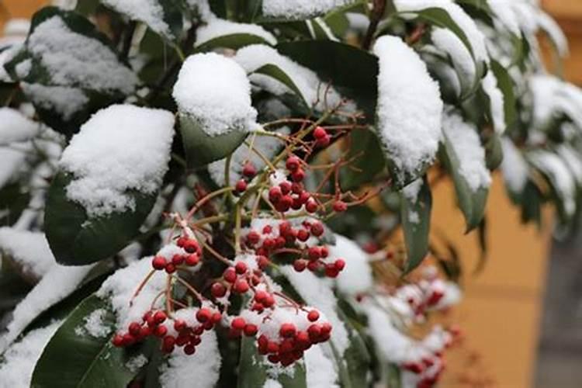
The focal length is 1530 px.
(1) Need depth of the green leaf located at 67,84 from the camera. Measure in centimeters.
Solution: 65.3 centimeters
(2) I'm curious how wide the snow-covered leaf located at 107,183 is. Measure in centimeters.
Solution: 4.0 centimeters
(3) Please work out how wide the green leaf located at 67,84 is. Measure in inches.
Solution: 2.0 inches
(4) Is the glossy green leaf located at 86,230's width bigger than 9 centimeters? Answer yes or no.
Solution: no
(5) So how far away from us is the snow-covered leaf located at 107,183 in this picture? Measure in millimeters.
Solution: 590 millimeters
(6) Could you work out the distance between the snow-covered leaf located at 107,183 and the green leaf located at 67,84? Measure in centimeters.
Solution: 8.0 centimeters
